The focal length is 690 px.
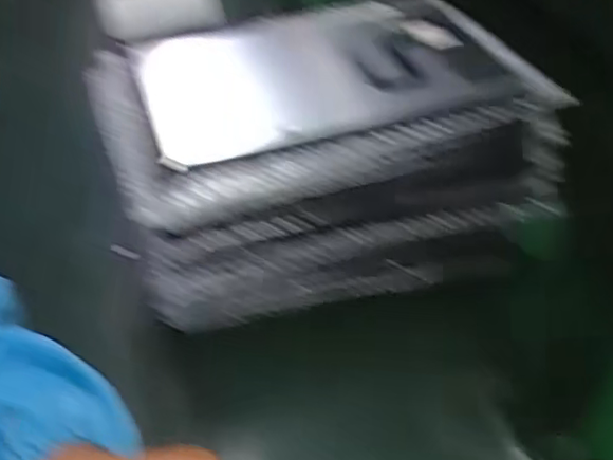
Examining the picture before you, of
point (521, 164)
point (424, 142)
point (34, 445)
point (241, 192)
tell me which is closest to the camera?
point (34, 445)

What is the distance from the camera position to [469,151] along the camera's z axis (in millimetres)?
443

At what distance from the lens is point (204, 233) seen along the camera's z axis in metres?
0.41

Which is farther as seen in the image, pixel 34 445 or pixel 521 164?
pixel 521 164

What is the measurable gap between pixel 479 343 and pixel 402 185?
0.408 ft

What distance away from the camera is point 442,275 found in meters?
0.52

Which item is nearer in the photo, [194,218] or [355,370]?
[194,218]

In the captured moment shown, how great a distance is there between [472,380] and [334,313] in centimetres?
10.8

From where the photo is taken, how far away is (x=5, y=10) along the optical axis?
0.85 m

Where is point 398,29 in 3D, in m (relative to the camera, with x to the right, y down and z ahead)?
(0.071, -0.153, 0.522)

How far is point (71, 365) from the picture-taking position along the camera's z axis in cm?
38.4

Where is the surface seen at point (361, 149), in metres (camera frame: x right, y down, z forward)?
(0.034, -0.049, 0.416)

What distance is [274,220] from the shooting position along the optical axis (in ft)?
1.40

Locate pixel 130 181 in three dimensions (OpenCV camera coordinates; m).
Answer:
(-0.103, -0.028, 0.411)

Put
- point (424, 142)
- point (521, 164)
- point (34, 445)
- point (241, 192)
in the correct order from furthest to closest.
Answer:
1. point (521, 164)
2. point (424, 142)
3. point (241, 192)
4. point (34, 445)

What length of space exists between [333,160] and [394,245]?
0.09m

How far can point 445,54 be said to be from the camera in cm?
48.5

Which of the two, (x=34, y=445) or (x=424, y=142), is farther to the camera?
(x=424, y=142)

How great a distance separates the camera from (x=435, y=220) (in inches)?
18.27

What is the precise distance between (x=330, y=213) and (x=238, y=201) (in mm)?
67

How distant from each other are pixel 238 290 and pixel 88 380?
11.5 cm

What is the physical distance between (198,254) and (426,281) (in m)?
0.18

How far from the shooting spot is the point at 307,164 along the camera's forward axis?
411 mm
